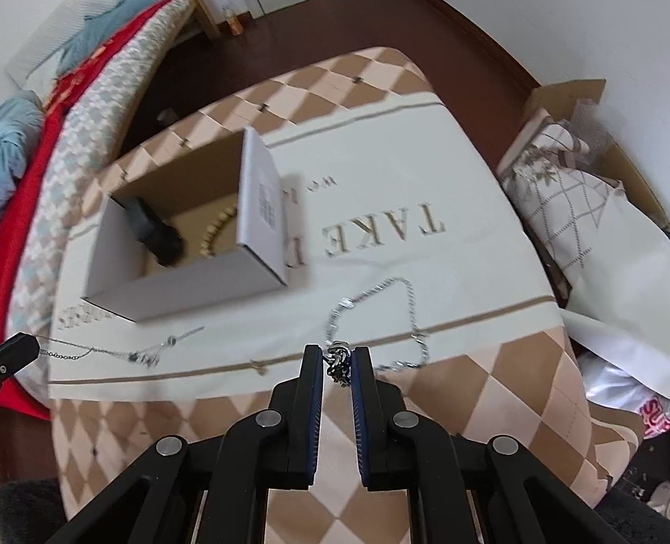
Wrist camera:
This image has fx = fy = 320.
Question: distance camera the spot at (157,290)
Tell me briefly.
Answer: The depth of the spot at (157,290) is 23.0 centimetres.

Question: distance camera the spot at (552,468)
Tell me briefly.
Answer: The depth of the spot at (552,468) is 15.6 centimetres.

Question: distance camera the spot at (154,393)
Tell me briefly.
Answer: The depth of the spot at (154,393) is 25.1 centimetres.

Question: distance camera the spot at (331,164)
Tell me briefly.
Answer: The depth of the spot at (331,164) is 29.8 centimetres.

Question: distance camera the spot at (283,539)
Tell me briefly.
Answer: The depth of the spot at (283,539) is 18.0 centimetres.

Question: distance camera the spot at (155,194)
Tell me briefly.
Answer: The depth of the spot at (155,194) is 29.2 centimetres.

